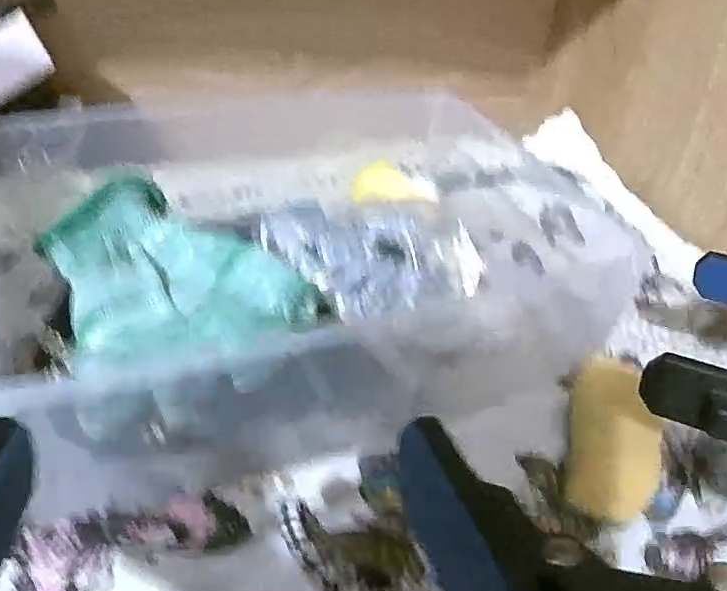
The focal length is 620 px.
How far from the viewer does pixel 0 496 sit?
0.265 ft

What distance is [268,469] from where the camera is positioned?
7.92 inches

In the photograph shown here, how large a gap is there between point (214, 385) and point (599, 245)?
185 mm

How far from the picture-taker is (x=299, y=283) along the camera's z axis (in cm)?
19.1

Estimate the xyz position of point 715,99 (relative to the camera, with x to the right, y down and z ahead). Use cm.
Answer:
(27.7, -13.9, 39.8)

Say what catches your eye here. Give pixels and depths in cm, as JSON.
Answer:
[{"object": "green knit glove", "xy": [159, 274], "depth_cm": 19.5}]

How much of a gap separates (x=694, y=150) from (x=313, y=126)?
31.0cm

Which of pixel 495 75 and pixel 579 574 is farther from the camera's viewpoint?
pixel 495 75

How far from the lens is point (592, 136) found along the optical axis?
0.51 m

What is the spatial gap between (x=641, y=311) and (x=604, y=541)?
0.573 feet

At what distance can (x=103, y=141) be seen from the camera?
0.877 ft

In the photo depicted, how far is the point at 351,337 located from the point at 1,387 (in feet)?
0.31

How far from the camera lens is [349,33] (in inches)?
16.83

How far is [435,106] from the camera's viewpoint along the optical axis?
0.34 m

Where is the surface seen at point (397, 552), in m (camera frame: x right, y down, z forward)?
(0.015, 0.085, 0.194)

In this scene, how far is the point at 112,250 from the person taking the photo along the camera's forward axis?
0.20 m

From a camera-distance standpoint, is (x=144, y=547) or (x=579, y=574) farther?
(x=144, y=547)

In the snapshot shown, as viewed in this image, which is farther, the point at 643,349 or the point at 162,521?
the point at 643,349
